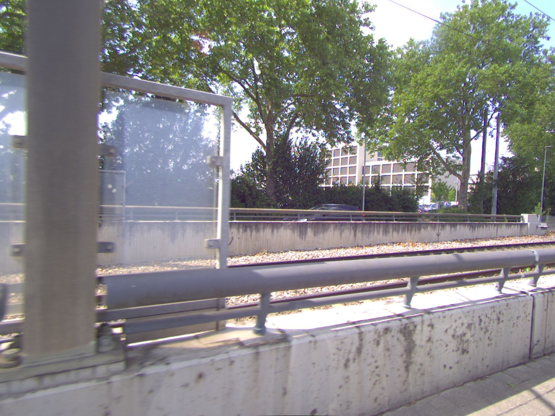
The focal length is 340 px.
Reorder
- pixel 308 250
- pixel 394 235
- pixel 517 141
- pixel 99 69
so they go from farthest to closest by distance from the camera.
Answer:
pixel 517 141
pixel 394 235
pixel 308 250
pixel 99 69

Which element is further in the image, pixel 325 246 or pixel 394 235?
pixel 394 235

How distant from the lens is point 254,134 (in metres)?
23.5

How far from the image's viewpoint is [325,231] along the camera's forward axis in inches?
489

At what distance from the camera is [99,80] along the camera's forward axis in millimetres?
1570

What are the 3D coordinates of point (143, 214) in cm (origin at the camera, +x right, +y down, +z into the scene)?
(-727, 36, 1911)

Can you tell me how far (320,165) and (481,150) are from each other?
21.9 meters

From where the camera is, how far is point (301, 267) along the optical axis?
29.8 ft

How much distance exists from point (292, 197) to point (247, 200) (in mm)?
3224

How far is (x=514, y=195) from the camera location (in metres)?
36.2

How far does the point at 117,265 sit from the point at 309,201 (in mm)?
16468

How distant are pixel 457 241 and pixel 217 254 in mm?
10776

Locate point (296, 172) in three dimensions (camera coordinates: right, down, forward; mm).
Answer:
(1409, -2458, 24339)

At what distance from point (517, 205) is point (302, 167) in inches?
1133

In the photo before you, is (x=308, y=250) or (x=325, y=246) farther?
(x=325, y=246)

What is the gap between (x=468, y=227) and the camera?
1669cm

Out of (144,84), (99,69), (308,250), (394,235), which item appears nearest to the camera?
(99,69)

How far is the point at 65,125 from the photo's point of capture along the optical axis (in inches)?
53.4

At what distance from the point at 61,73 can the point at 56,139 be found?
26 centimetres

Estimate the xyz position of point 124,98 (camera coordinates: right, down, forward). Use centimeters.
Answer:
(-74, -51, 172)

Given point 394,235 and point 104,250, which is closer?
point 104,250

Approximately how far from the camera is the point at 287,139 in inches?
935

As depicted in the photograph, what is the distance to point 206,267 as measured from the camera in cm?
848
